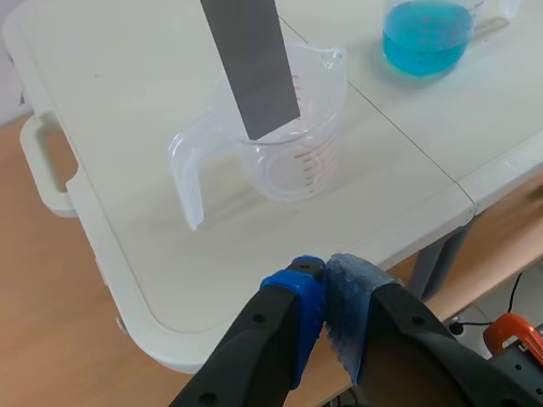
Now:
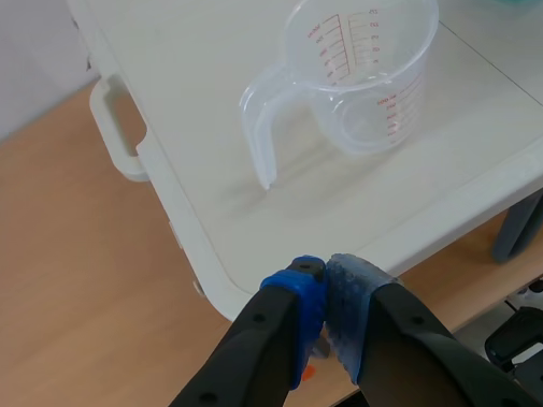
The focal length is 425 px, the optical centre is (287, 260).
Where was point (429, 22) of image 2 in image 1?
[340, 90]
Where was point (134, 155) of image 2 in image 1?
[64, 191]
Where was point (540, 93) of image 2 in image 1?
[437, 157]
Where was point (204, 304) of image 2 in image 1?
[130, 344]
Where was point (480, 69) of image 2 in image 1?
[388, 132]
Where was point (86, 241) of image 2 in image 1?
[5, 276]
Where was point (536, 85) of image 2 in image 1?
[434, 149]
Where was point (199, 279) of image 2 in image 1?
[122, 315]
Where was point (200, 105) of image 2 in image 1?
[133, 147]
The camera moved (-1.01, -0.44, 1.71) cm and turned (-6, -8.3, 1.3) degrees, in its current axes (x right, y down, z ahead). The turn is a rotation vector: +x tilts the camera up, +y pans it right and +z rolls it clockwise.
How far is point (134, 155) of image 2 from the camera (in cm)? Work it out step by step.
Same point in image 1: (64, 191)
Lens distortion: small
Without the rotation = (64, 191) rotated by (6, 8.3, -1.3) degrees = (132, 154)
Disparity in x = 132 − 134 = -2 px, too small to triangulate
Depth ≈ 39.2 cm
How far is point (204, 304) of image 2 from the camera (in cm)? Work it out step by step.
Same point in image 1: (130, 344)
Lens distortion: small
Without the rotation = (130, 344) rotated by (6, 8.3, -1.3) degrees = (200, 299)
Disparity in y = 299 − 304 = -5 px, too small to triangulate
Depth ≈ 54.7 cm
